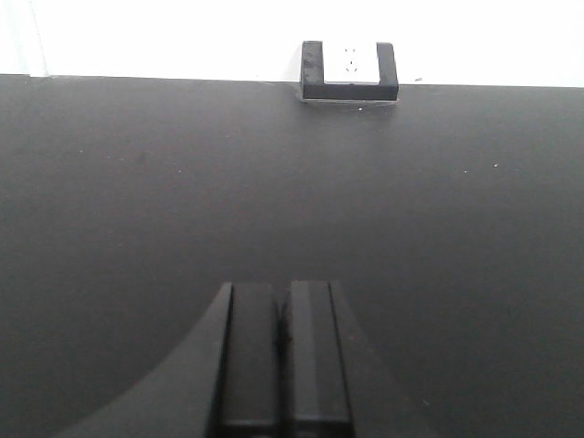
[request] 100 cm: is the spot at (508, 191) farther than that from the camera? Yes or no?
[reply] no
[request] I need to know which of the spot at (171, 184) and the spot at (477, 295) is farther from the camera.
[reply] The spot at (171, 184) is deeper.
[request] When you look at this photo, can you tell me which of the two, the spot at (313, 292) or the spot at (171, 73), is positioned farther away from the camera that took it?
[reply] The spot at (171, 73) is further.
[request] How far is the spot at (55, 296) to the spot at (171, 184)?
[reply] Close to 17.5 cm.
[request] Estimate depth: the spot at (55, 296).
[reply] Estimated at 31.7 cm.
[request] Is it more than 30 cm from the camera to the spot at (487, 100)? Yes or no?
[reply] yes
